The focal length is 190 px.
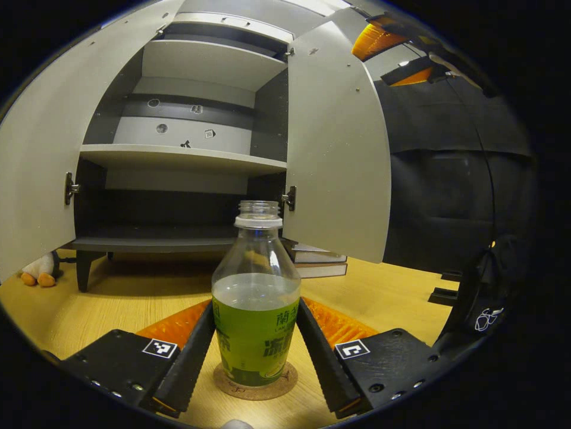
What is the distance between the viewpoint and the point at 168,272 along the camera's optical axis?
39.3 centimetres

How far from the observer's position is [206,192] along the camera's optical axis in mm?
538

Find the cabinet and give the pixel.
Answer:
(188, 158)

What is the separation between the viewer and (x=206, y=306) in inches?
4.68

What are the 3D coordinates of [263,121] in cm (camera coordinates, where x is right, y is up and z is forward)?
(-6.5, 35.5, 57.0)

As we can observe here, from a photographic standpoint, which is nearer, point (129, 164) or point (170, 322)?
point (170, 322)

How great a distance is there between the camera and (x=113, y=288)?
0.245 m

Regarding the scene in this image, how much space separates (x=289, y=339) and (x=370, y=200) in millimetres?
237

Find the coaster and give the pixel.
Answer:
(257, 392)

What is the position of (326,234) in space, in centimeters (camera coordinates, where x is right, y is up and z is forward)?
(7.5, -4.0, 33.4)

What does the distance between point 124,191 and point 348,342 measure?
23.44 inches

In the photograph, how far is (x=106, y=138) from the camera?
28.9 centimetres

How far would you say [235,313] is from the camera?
9.5 cm

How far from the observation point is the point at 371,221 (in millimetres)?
267

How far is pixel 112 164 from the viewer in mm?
296

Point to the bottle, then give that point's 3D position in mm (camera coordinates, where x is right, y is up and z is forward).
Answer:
(256, 304), at (-15, -57, 95)

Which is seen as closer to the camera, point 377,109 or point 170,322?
point 170,322

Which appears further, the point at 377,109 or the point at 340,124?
the point at 340,124

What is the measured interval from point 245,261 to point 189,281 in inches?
14.48

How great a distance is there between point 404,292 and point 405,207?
802 mm
